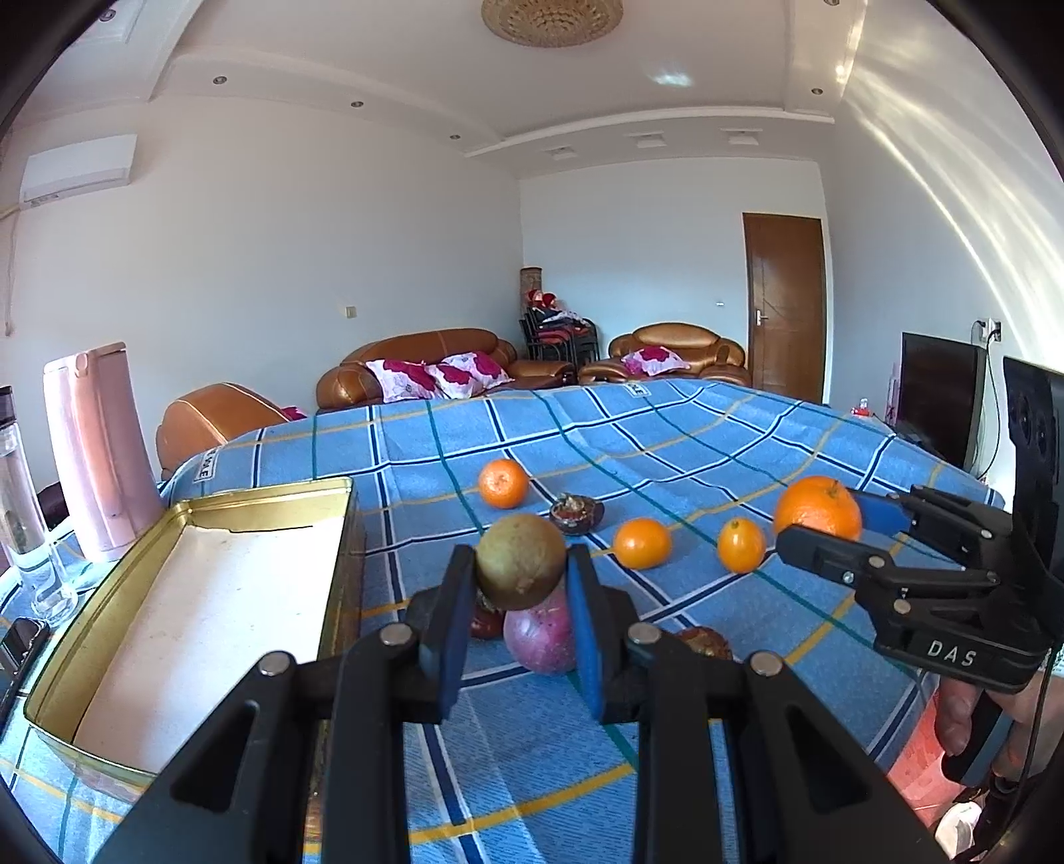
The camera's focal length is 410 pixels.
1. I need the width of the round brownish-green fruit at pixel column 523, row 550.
2.5 centimetres
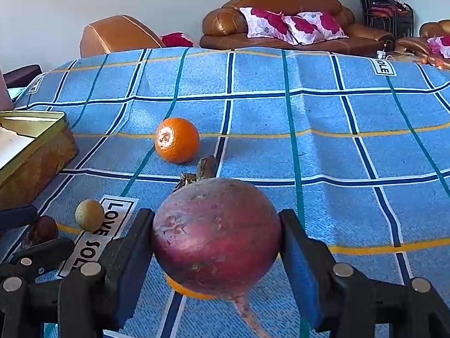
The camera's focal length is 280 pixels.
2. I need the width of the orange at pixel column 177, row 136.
4.5 centimetres
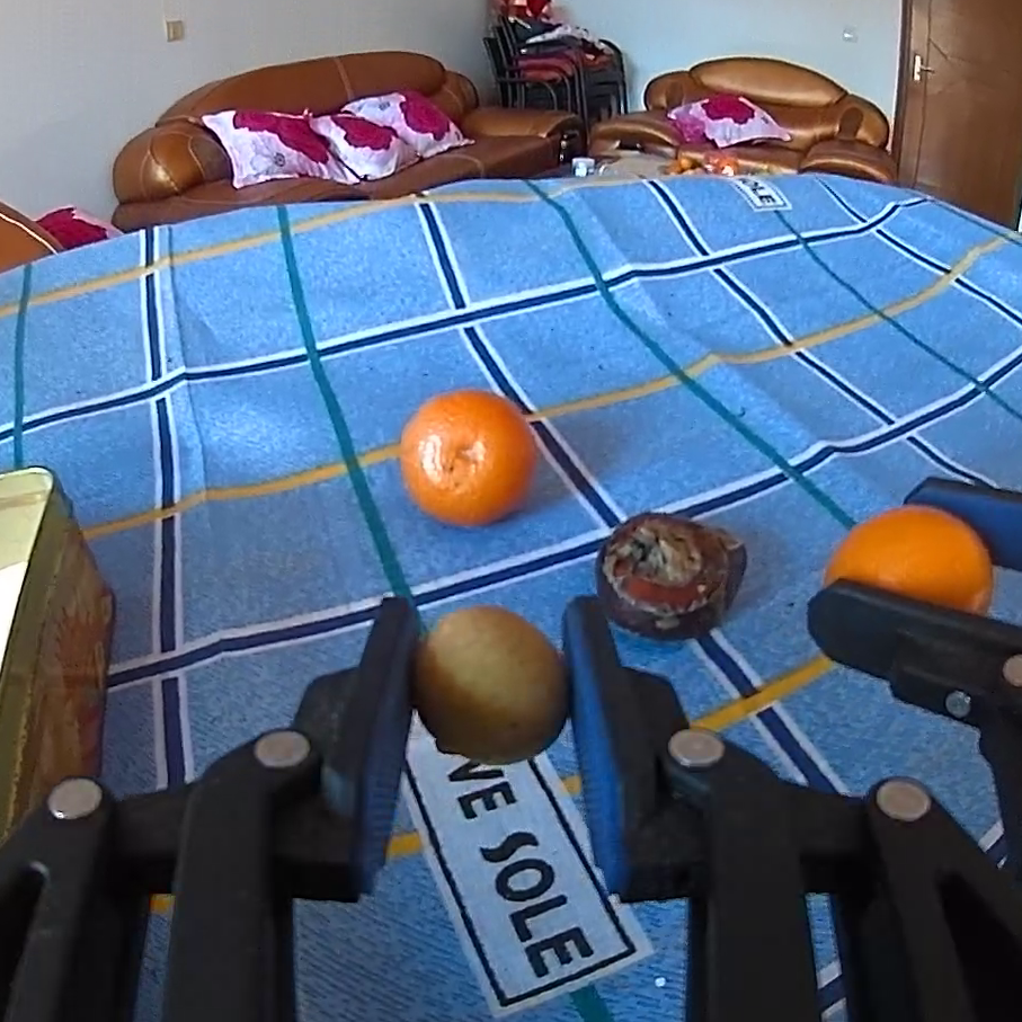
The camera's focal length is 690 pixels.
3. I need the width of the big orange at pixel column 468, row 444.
4.5 centimetres
